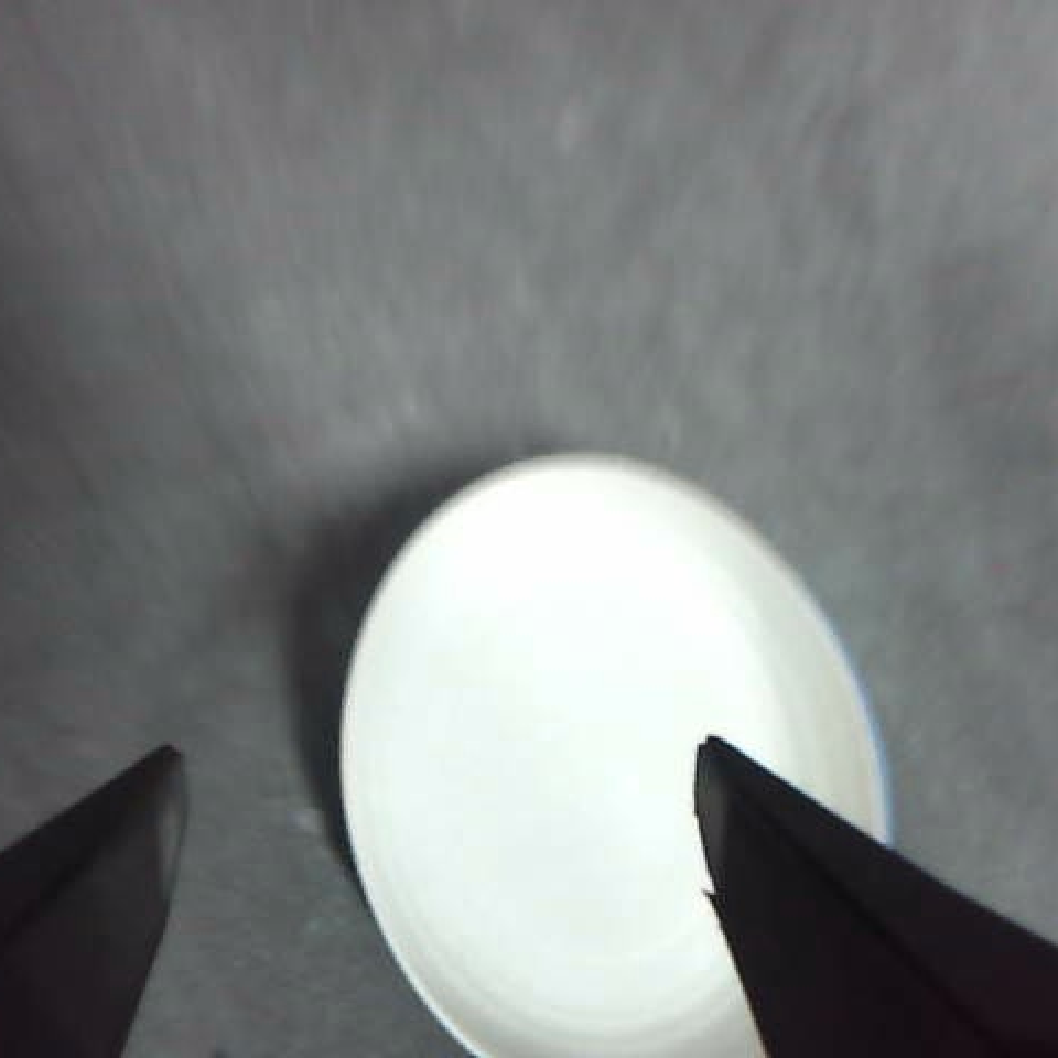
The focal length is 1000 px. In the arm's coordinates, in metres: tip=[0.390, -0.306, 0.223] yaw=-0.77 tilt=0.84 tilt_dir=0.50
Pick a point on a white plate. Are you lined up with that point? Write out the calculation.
White plate: at (605, 752)
Going straight down, the gripper lands at: (241, 904)
Error right in the picture ≈ 0.119 m
Error up in the picture ≈ 0.050 m
Picture right, in the arm's axes = (cos(yaw), sin(yaw)) = (cos(-0.77), sin(-0.77)) = (0.718, -0.696)
Picture up, in the arm's axes = (-sin(yaw), cos(yaw)) = (0.696, 0.718)
Move = error right * picture right + error up * picture up = 0.119 * (0.718, -0.696) + 0.050 * (0.696, 0.718) = (0.120, -0.047) m
Target = tip + move = (0.390, -0.306) + (0.120, -0.047) = (0.510, -0.353) m
Length of the move = sqrt(0.120^2 + (-0.047)^2) = 0.129 m
Lined up (within 0.02 m)? 0.129 >= 0.02, so no
